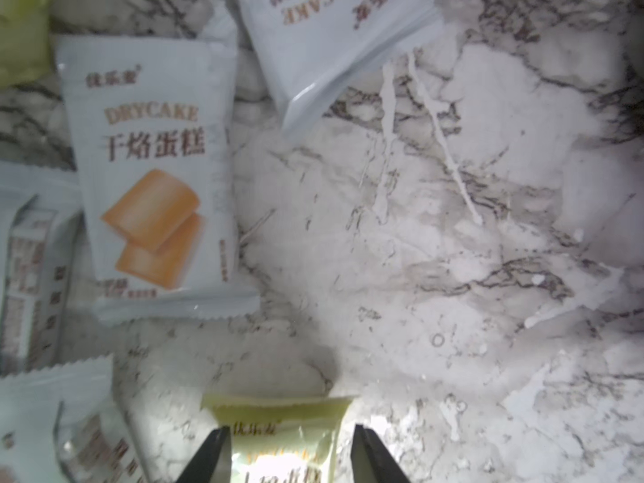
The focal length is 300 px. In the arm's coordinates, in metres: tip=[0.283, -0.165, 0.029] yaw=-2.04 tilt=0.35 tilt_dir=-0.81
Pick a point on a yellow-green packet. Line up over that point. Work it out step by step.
Yellow-green packet: at (280, 474)
Where the gripper would land: (284, 429)
Gap right in the image ≈ -0.002 m
Gap up in the image ≈ -0.016 m
Image right, in the arm's axes = (cos(yaw), sin(yaw)) = (cos(-2.04), sin(-2.04)) = (-0.452, -0.892)
Image up, in the arm's axes = (-sin(yaw), cos(yaw)) = (0.892, -0.452)
Move = gap right × image right + gap up × image up = -0.002 × (-0.452, -0.892) + (-0.016) × (0.892, -0.452) = (-0.013, 0.009) m
Goal = tip + move = (0.283, -0.165) + (-0.013, 0.009) = (0.270, -0.156) m
Distance to move = √((-0.013)² + 0.009²) = 0.016 m
Lined up already (within 0.02 m)? 0.016 < 0.02, so yes
